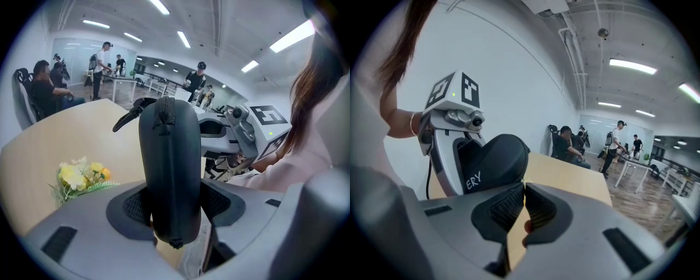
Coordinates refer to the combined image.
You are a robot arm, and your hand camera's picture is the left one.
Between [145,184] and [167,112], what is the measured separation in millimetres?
85

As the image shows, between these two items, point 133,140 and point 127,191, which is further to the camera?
point 133,140

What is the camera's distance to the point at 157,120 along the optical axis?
0.071m

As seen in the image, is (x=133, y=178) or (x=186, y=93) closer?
(x=133, y=178)

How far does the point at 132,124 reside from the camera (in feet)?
1.574

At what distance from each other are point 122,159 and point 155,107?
314 mm

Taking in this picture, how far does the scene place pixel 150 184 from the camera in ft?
0.258

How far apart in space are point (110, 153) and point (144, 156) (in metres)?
0.320

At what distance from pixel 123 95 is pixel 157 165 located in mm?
3620

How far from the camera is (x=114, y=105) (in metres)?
0.568

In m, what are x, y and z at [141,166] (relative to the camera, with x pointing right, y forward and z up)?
(-0.135, 0.313, -0.109)

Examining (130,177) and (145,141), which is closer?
(145,141)

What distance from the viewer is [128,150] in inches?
13.33

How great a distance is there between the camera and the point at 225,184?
0.256ft

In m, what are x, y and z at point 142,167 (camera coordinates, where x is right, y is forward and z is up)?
(-0.132, 0.309, -0.112)

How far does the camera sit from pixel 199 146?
80 millimetres

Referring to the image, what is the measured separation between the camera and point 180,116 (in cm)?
7.3
